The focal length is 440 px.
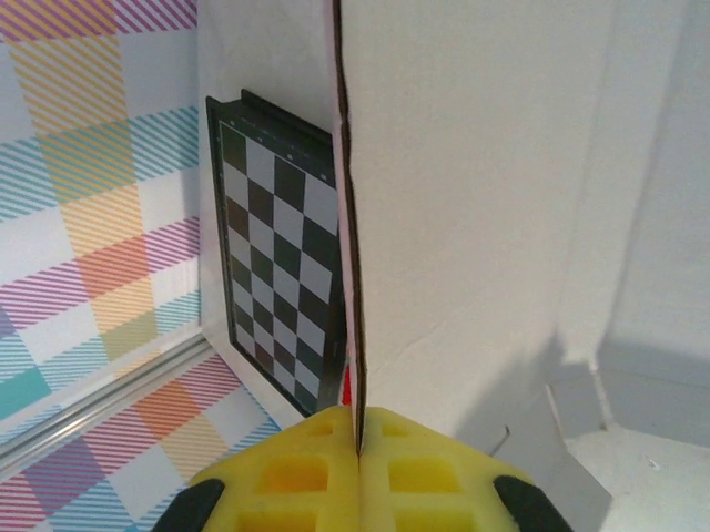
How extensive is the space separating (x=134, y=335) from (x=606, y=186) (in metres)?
0.715

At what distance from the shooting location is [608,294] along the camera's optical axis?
27.1 centimetres

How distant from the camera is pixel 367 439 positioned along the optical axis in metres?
0.076

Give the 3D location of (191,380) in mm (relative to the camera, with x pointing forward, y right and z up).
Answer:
(839, -306, -219)

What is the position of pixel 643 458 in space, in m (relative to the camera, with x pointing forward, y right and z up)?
(0.292, 0.199, -0.129)

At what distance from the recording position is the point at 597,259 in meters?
0.265

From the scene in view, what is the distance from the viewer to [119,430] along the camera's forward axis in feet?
2.459

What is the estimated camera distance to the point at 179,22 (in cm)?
43.0

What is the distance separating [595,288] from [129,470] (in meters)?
0.753

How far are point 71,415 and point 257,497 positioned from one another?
83.3 cm

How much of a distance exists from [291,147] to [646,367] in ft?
0.961

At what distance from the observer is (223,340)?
0.776m

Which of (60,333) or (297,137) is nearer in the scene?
(297,137)

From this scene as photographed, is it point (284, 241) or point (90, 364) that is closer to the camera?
point (284, 241)

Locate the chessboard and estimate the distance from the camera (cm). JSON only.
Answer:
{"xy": [279, 255], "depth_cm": 43.3}

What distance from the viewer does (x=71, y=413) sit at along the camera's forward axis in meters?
0.724

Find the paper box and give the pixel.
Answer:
(466, 166)

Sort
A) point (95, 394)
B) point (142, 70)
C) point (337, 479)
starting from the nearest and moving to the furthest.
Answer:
point (337, 479), point (142, 70), point (95, 394)

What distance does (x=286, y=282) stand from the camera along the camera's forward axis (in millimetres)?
445
